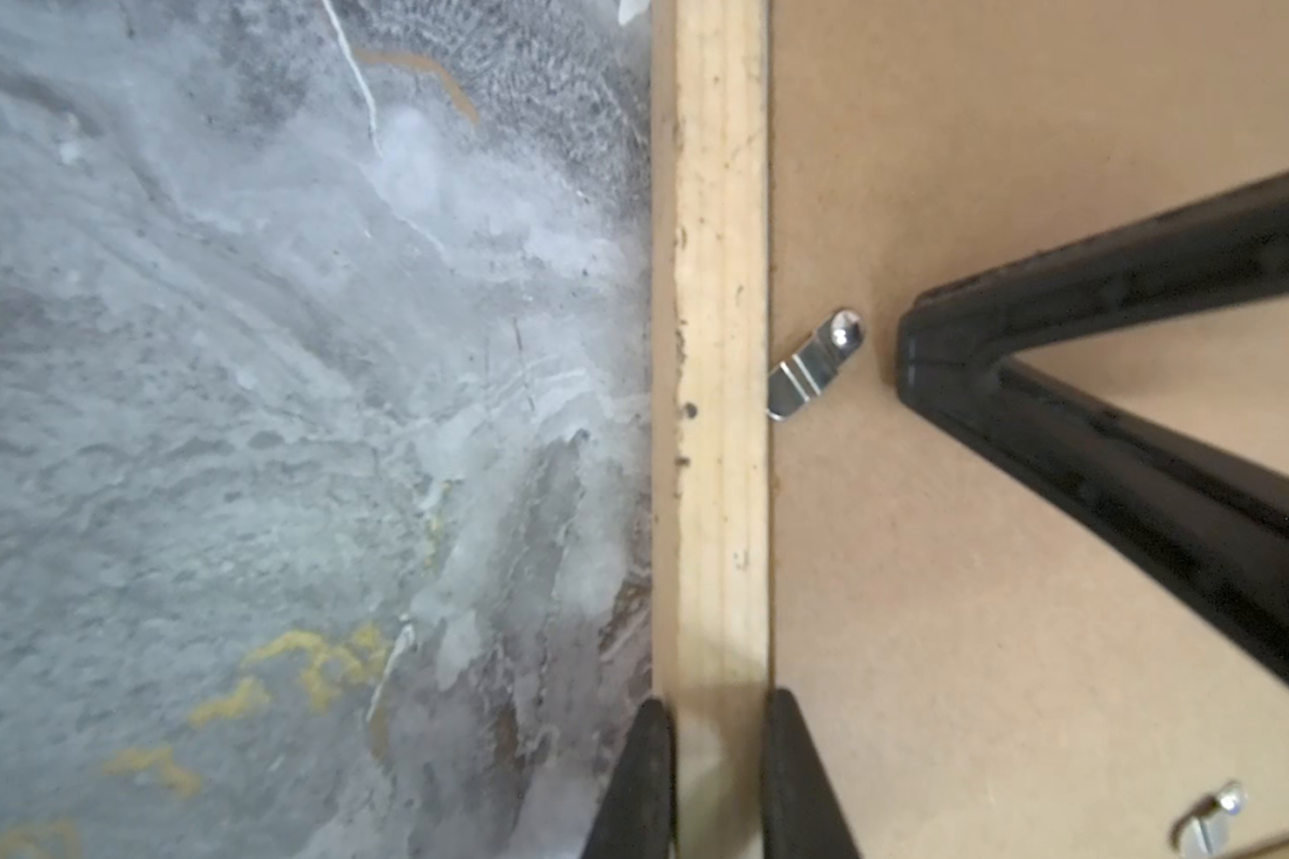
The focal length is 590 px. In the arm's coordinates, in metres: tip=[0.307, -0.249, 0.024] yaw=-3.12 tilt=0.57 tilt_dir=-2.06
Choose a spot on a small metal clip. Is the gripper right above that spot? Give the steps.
Small metal clip: pixel (804, 374)
Spot straight below the gripper: (710, 732)
Gap right in the picture ~ 0.017 m
Gap up in the picture ~ 0.054 m
Picture right, in the arm's axes = (cos(yaw), sin(yaw)) = (cos(-3.12), sin(-3.12)) = (-1.000, -0.022)
Picture up, in the arm's axes = (-sin(yaw), cos(yaw)) = (0.022, -1.000)
Move = gap right * picture right + gap up * picture up = 0.017 * (-1.000, -0.022) + 0.054 * (0.022, -1.000) = (-0.016, -0.054) m
Target = tip + move = (0.307, -0.249) + (-0.016, -0.054) = (0.291, -0.303) m
Distance to move = sqrt((-0.016)**2 + (-0.054)**2) = 0.056 m
Lined up (within 0.02 m)? 0.056 >= 0.02, so no
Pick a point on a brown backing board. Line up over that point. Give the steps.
Brown backing board: pixel (1072, 40)
Spot straight below the gripper: (710, 732)
Gap right in the picture ~ 0.079 m
Gap up in the picture ~ 0.119 m
Picture right, in the arm's axes = (cos(yaw), sin(yaw)) = (cos(-3.12), sin(-3.12)) = (-1.000, -0.022)
Picture up, in the arm's axes = (-sin(yaw), cos(yaw)) = (0.022, -1.000)
Move = gap right * picture right + gap up * picture up = 0.079 * (-1.000, -0.022) + 0.119 * (0.022, -1.000) = (-0.076, -0.121) m
Target = tip + move = (0.307, -0.249) + (-0.076, -0.121) = (0.231, -0.370) m
Distance to move = sqrt((-0.076)**2 + (-0.121)**2) = 0.143 m
Lined up before moving (within 0.02 m)? 0.143 >= 0.02, so no
